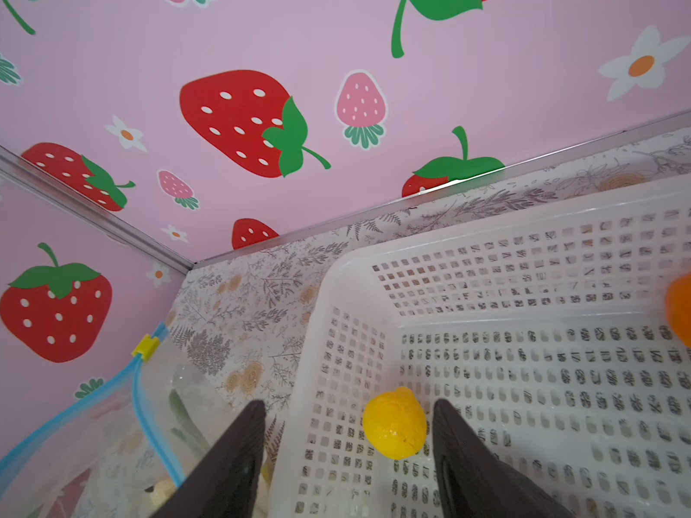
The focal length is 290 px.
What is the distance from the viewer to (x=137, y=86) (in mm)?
408

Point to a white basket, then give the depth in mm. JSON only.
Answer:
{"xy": [342, 358], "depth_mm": 285}

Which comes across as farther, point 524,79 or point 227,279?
point 227,279

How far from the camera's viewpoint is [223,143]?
18.22 inches

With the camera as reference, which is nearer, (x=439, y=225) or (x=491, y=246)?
(x=491, y=246)

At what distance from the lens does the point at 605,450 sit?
8.12 inches

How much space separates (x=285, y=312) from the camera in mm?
479

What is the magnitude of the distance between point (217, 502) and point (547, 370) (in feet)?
0.896

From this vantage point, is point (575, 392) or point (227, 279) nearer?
point (575, 392)

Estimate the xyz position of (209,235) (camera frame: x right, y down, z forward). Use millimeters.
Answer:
(-321, -53, 689)

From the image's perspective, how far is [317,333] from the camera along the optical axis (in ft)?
0.910

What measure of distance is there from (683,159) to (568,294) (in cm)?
17.4

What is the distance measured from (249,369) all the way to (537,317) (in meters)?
0.394

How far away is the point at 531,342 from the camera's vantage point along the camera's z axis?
0.862 ft

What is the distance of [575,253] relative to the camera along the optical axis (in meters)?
0.221

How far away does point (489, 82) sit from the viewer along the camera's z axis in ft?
1.044

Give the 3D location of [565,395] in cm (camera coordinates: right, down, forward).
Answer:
(17.7, 10.2, 23.3)

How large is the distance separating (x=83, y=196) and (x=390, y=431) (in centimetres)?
78.0
